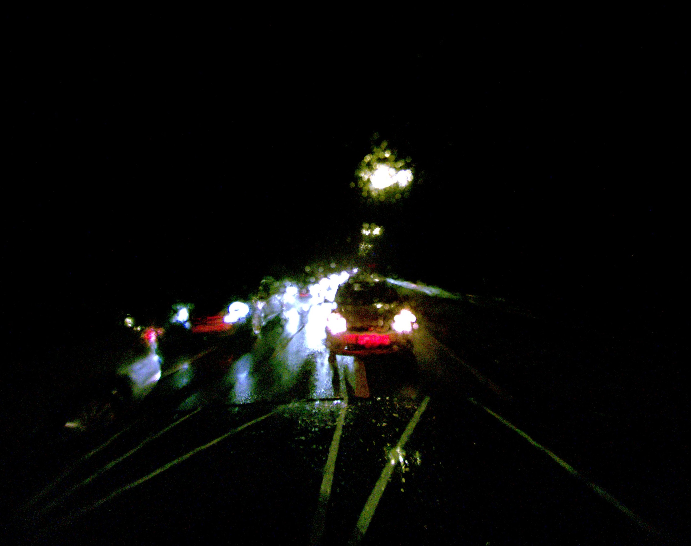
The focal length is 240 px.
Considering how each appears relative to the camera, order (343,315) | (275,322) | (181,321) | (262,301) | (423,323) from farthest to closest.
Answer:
(275,322), (423,323), (262,301), (181,321), (343,315)

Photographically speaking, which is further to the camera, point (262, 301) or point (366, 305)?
point (262, 301)

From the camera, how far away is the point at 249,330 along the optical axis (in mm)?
6066

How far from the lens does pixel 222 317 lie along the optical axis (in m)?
5.63

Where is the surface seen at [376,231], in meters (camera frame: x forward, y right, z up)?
(51.71, 6.21, 9.44)

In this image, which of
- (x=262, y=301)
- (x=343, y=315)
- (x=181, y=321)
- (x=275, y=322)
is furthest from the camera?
(x=275, y=322)

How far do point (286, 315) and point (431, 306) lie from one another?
5910 mm

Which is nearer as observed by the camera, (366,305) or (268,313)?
(366,305)

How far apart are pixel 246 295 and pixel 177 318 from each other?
3.17 m

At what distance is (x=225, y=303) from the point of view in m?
5.95

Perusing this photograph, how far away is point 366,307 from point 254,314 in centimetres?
303

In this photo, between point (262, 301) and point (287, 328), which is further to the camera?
point (287, 328)

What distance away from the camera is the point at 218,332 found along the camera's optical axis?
18.3ft

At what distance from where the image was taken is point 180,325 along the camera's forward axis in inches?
231

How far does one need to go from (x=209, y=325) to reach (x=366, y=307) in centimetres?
369

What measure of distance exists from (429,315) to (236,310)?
6.24 meters

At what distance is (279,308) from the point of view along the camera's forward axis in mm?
8410

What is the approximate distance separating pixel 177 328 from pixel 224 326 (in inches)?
38.6

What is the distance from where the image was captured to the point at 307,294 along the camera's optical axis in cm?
1355

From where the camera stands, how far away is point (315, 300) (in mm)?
13752

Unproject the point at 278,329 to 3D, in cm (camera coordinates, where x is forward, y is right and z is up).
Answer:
(783, -219, -173)

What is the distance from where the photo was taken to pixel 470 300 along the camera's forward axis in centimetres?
723

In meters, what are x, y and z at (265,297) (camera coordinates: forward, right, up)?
(7.14, -2.40, -0.63)
